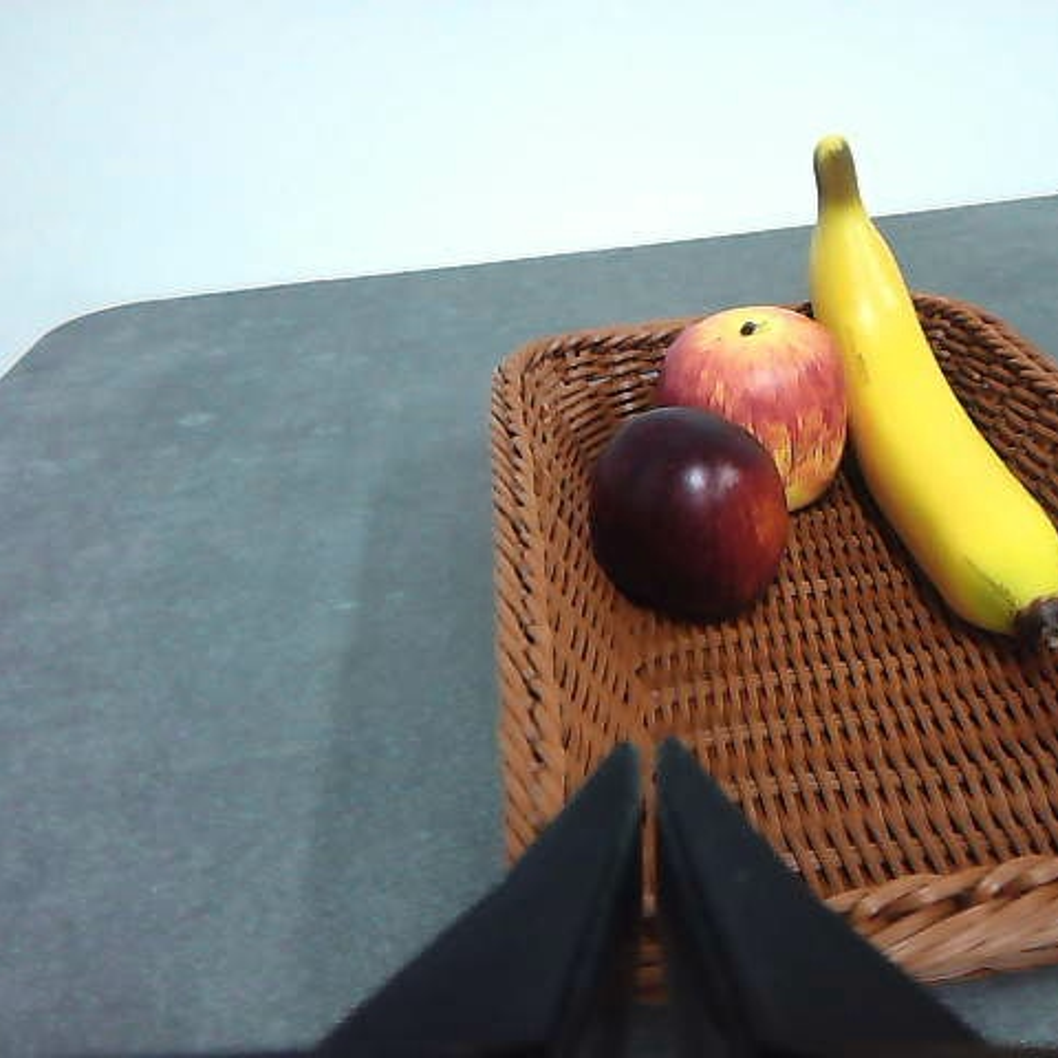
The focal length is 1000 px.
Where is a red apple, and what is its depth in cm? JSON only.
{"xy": [761, 364], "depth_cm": 34.1}
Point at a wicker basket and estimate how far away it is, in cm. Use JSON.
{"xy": [1001, 805], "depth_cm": 25.9}
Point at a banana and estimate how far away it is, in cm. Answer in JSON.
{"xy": [973, 527], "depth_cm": 29.7}
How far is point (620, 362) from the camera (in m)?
0.408
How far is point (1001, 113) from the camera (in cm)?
69.6
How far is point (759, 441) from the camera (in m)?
0.320
